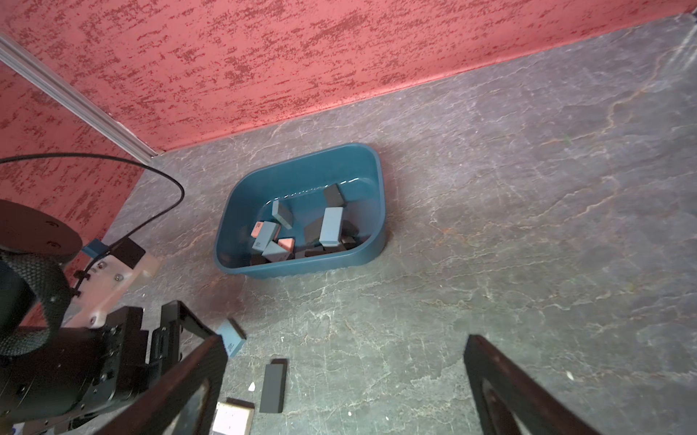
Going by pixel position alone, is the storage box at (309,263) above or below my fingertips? above
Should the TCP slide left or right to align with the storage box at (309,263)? left
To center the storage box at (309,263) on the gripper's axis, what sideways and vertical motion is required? left: 4.4 cm, down: 9.3 cm
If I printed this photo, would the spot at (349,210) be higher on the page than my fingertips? yes
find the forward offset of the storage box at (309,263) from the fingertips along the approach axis 17.4 cm
